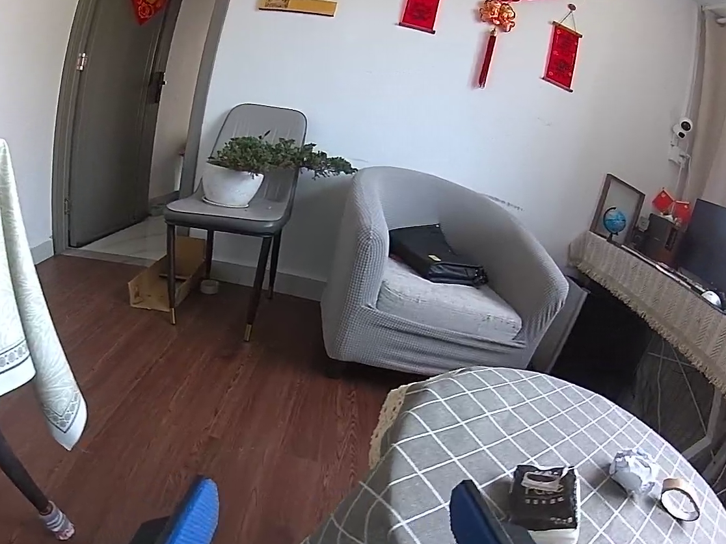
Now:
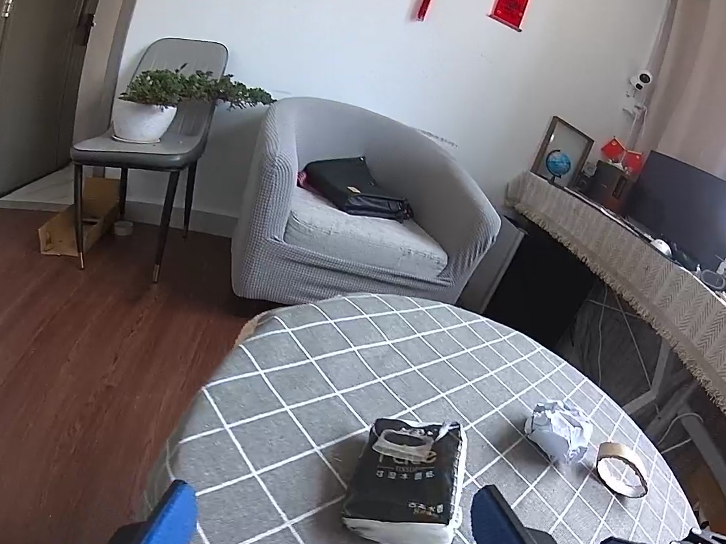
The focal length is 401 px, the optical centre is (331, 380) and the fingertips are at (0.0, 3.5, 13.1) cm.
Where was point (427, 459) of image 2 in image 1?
[558, 489]
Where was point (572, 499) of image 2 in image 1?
[645, 522]
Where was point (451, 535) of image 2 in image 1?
[576, 537]
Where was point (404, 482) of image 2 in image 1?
[544, 505]
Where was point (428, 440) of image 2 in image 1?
[555, 477]
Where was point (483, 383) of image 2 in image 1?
[577, 438]
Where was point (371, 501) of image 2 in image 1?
[524, 519]
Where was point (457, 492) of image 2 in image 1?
[578, 509]
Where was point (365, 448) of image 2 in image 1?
[513, 486]
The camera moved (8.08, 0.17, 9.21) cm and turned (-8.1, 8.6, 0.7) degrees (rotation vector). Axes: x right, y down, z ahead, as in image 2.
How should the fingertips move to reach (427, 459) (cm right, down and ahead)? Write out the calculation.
In image 1: (558, 489)
Lens distortion: too large to triangulate
Depth by eye: about 19.9 cm
Right of the camera: about 5.0 cm
Down from the camera: about 4.1 cm
From the fingertips = (right, down, depth) - fingertips = (5.0, 4.1, 19.9) - (0.0, 3.5, 13.1) = (5.0, 0.6, 6.8) cm
Between the fingers? no
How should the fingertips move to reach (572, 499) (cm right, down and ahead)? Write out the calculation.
In image 1: (645, 522)
Lens distortion: too large to triangulate
Depth by eye: about 25.5 cm
Right of the camera: about 18.4 cm
Down from the camera: about 9.1 cm
From the fingertips = (right, down, depth) - fingertips = (18.4, 9.1, 25.5) - (0.0, 3.5, 13.1) = (18.4, 5.6, 12.4) cm
Between the fingers? no
